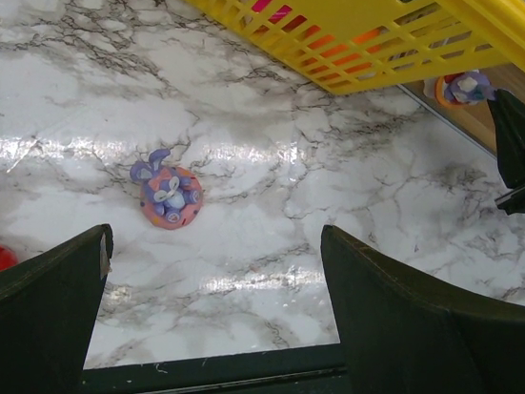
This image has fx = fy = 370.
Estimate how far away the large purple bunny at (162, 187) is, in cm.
33.4
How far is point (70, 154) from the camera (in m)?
0.354
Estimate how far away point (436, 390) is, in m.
0.068
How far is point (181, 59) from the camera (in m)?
0.387
